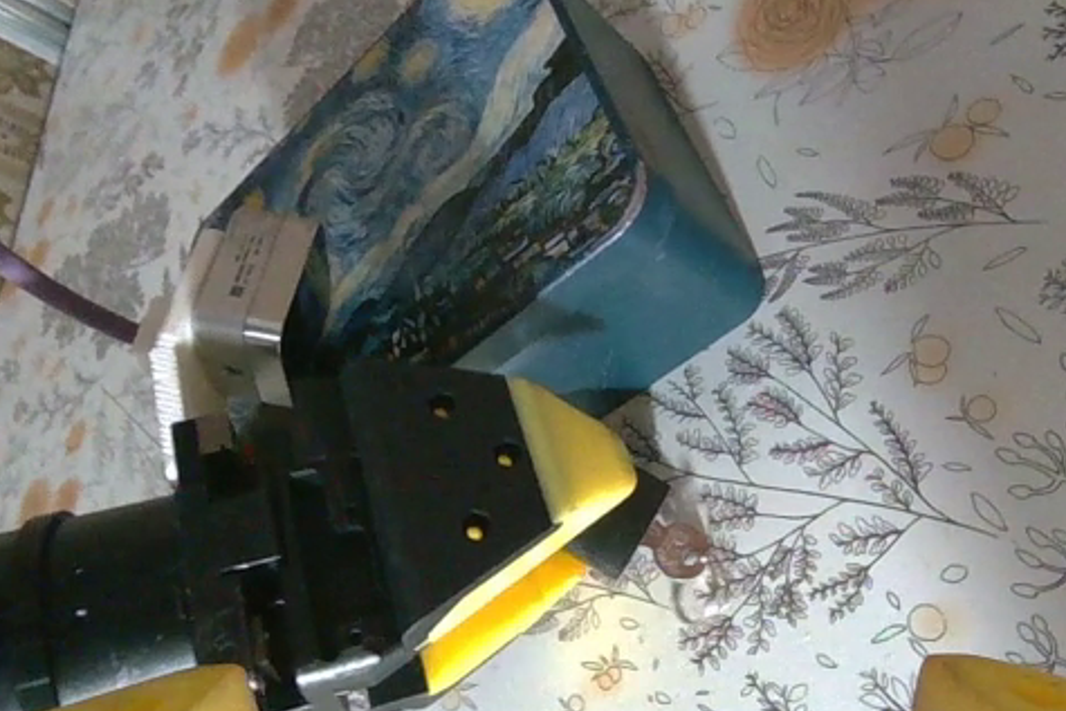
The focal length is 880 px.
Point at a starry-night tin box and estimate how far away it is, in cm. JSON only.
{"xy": [515, 202], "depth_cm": 23.1}
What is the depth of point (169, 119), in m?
0.552
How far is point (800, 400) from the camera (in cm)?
25.0
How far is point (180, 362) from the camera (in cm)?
20.8
